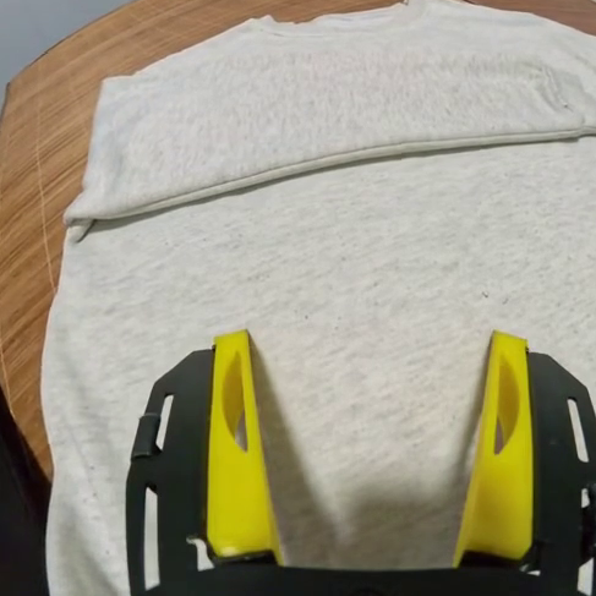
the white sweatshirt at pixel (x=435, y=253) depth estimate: 22 cm.
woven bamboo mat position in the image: Not visible.
